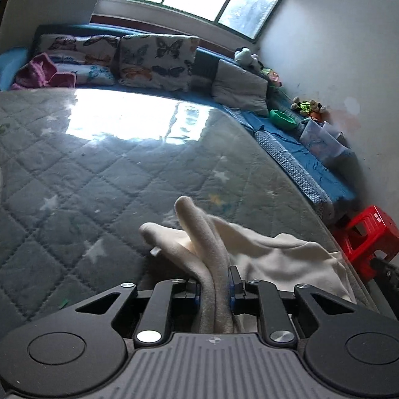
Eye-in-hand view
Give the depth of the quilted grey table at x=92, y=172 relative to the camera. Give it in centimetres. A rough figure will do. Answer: roughly 26 cm
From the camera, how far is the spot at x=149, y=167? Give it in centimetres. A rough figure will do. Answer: roughly 30 cm
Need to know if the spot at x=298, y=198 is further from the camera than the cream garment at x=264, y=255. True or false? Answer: true
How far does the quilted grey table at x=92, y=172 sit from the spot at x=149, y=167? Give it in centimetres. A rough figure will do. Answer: roughly 8 cm
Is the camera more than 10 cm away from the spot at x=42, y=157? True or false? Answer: true
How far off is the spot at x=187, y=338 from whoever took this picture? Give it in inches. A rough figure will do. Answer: roughly 2 in
